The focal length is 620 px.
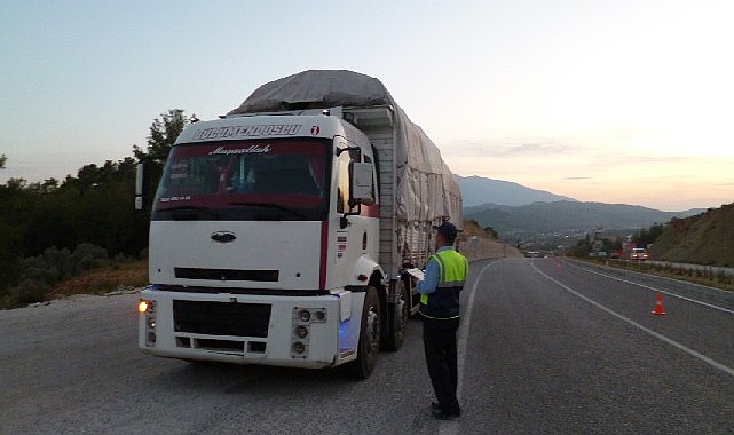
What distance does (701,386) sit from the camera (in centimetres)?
699

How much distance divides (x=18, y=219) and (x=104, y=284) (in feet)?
68.1

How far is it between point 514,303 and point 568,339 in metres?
5.37

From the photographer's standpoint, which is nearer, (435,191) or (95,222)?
(435,191)

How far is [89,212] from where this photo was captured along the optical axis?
161 feet

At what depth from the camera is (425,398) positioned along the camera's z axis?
626 cm

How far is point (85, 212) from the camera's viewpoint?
49.0m

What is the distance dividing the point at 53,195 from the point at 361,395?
172 feet

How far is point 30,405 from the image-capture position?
5.81m

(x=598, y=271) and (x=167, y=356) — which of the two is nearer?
(x=167, y=356)

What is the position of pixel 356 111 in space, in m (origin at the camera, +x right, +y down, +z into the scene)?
(-0.14, -1.40, 8.25)

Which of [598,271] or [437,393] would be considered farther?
[598,271]

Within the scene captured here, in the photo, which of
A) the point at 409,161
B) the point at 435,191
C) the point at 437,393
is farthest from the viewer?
the point at 435,191

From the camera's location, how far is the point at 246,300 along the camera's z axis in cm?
602

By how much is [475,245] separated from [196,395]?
50.0 metres

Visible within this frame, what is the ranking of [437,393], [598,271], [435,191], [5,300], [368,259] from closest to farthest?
[437,393] < [368,259] < [435,191] < [5,300] < [598,271]

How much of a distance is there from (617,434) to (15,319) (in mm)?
10808

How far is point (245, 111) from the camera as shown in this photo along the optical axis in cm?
850

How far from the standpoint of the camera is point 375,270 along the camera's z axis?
7.40 m

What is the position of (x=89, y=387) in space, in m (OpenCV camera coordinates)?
(-2.89, 1.78, 6.52)

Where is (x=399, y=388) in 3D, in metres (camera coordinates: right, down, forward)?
(0.34, 1.82, 6.65)

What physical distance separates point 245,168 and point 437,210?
19.2ft

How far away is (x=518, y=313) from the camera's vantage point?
1350cm
